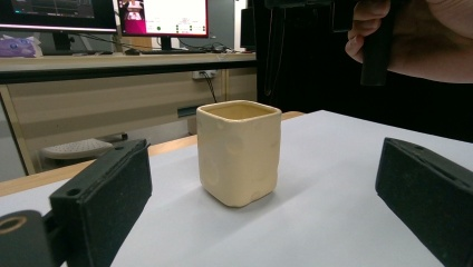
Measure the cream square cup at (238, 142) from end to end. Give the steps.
True size ≈ 13.7 cm
Opposite edges: (238, 100), (238, 206)
Size in pixels = 206 - 100 = 106 px
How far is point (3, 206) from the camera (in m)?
0.28
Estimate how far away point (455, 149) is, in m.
0.44
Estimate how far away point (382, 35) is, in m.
0.23
